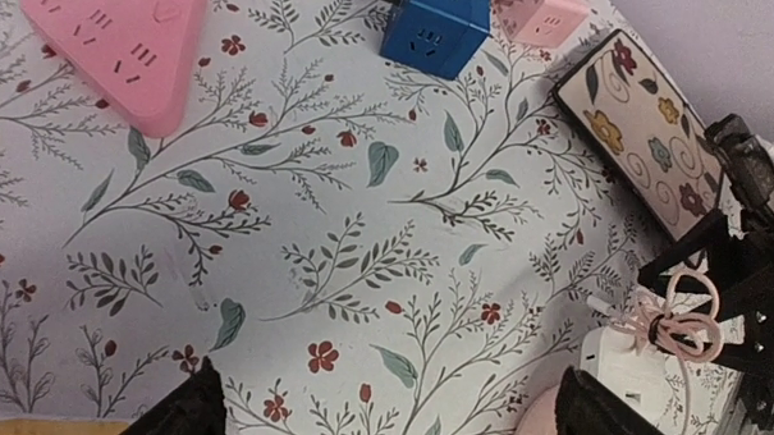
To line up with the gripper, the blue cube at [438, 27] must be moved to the left in this image.
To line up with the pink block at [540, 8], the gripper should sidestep right.
